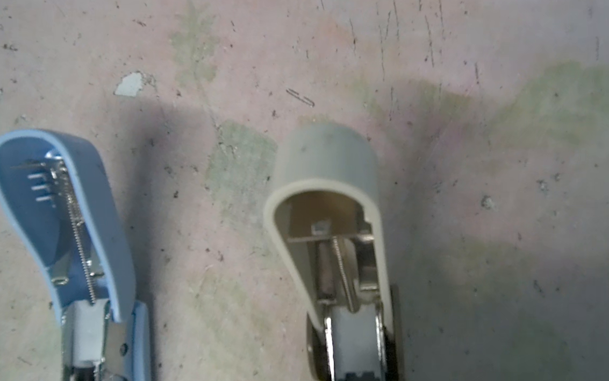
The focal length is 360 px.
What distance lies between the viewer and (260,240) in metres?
0.14

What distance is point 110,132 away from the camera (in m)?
0.16

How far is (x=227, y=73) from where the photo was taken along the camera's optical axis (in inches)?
6.02

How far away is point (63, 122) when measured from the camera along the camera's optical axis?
0.17 metres

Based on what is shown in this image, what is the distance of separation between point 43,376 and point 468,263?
163 millimetres

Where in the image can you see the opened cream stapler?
(332, 218)

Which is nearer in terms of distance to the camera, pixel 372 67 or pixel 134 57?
pixel 372 67

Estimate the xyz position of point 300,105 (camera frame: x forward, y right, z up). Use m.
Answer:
(0.143, 0.000, 0.030)

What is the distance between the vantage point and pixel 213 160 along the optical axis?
148 mm

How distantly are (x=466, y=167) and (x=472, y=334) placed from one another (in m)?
0.05

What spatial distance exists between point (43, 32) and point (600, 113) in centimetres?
22.6

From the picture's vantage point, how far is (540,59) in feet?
0.41

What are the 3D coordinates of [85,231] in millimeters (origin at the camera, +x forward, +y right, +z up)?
(133, -72, -13)

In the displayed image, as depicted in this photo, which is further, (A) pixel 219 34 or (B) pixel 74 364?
(A) pixel 219 34

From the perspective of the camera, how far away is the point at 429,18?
0.450 ft

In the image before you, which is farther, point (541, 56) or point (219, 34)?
point (219, 34)

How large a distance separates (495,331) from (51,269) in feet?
0.49

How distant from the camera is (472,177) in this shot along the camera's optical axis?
123 millimetres
